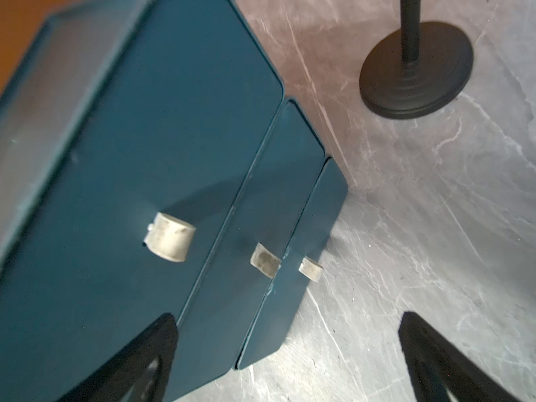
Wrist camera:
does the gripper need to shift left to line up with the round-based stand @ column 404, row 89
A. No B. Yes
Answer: A. No
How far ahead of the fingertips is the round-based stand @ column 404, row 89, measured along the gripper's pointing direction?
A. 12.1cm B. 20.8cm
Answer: B. 20.8cm
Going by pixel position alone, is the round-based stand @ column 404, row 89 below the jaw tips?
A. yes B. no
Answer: B. no
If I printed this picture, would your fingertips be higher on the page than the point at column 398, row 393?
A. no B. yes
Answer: B. yes
